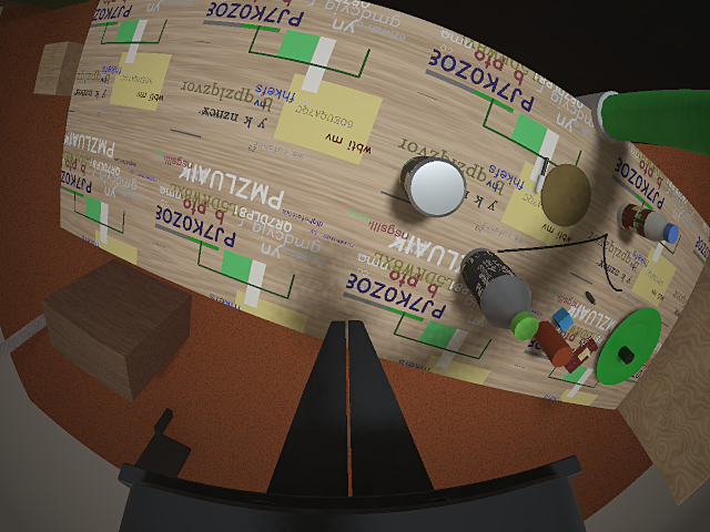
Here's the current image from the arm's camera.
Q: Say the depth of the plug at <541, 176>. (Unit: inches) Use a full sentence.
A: The camera is separated from the plug at <541, 176> by 15.7 in.
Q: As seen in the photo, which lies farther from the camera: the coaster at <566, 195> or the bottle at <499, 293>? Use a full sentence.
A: Seen from the camera, of the coaster at <566, 195> and the bottle at <499, 293> the further one is the coaster.
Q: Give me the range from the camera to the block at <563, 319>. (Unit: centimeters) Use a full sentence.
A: The camera is separated from the block at <563, 319> by 46.2 cm.
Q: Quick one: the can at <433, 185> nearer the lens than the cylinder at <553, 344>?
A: yes
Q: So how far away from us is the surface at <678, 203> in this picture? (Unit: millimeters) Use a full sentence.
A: From the viewpoint of this photo, the surface at <678, 203> is 382 mm away.
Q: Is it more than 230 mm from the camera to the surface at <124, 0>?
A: yes
